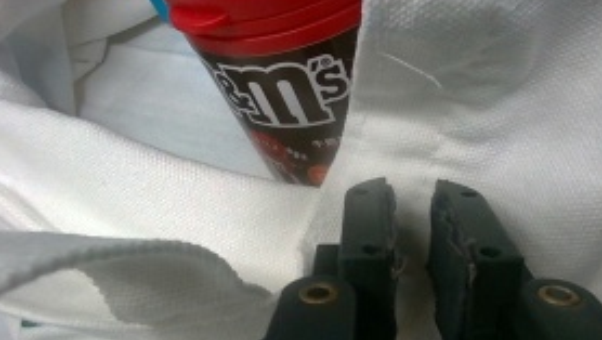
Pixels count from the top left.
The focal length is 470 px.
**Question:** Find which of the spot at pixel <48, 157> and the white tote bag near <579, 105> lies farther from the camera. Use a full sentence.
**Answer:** Of the pair the spot at pixel <48, 157> and the white tote bag near <579, 105>, the one farther out is the spot at pixel <48, 157>.

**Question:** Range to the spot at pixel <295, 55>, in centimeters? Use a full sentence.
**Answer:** The spot at pixel <295, 55> has a depth from the camera of 9.8 cm.

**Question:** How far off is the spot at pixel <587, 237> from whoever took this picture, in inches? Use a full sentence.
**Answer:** Looking through the camera, the spot at pixel <587, 237> is about 3.2 in away.

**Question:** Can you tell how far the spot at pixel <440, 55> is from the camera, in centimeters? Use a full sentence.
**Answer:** Seen from the camera, the spot at pixel <440, 55> lies at a depth of 7.9 cm.

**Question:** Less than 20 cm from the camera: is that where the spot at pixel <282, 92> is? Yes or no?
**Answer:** yes

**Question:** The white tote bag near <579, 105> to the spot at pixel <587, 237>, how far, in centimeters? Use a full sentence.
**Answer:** The distance separating the white tote bag near <579, 105> and the spot at pixel <587, 237> is roughly 2.6 cm.

